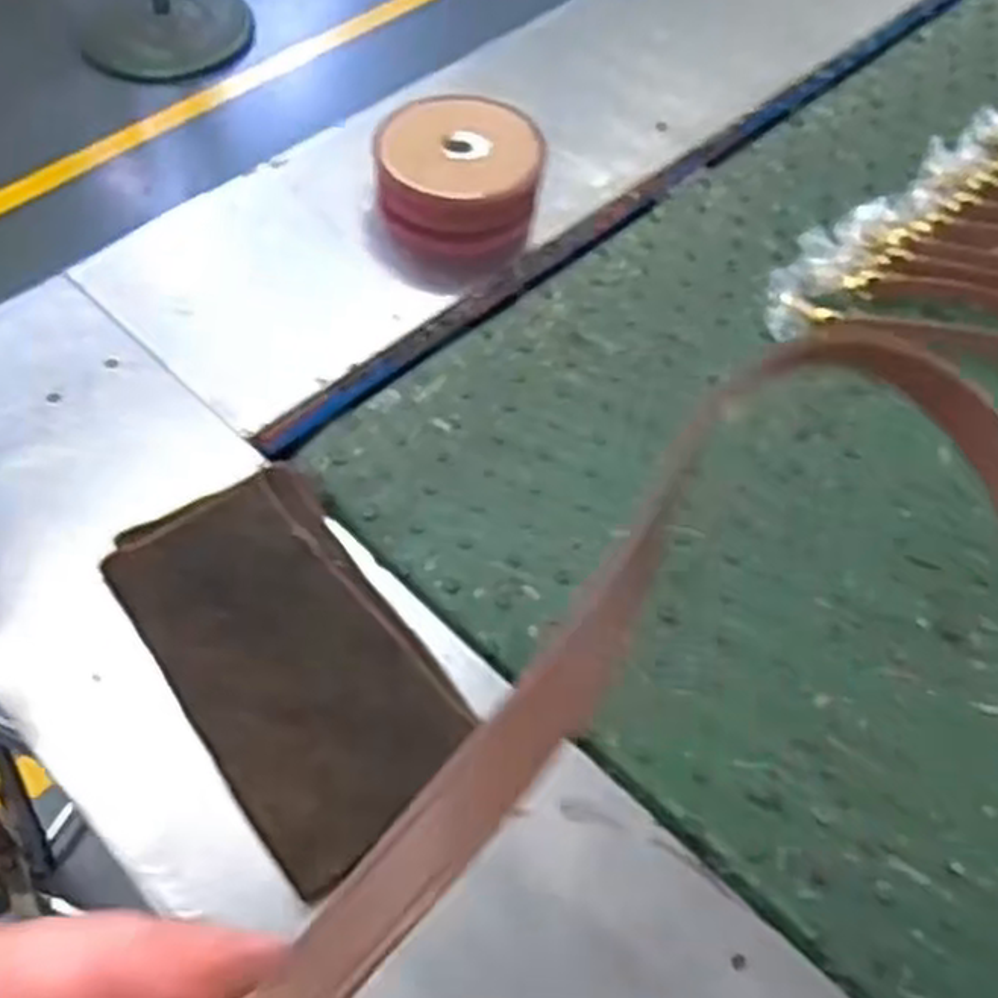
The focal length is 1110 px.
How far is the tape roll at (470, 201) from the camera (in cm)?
80.6
